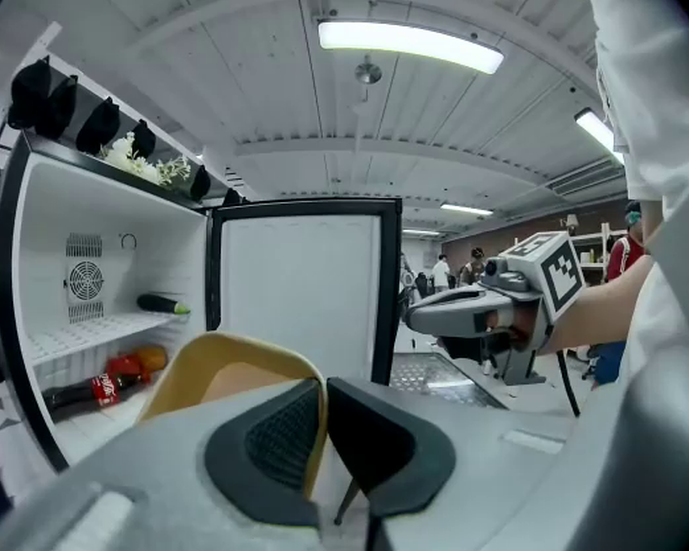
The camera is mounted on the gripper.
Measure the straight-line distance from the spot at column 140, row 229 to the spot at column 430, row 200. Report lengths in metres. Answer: About 5.186 m.
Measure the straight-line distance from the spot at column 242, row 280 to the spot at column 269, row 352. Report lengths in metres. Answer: About 0.344 m.
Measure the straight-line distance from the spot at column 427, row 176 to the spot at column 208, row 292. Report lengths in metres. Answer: About 4.140 m.
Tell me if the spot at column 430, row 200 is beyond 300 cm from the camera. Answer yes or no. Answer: Yes.
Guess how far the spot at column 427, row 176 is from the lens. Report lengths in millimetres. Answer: About 3521 mm.
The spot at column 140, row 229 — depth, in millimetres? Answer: About 365 mm.
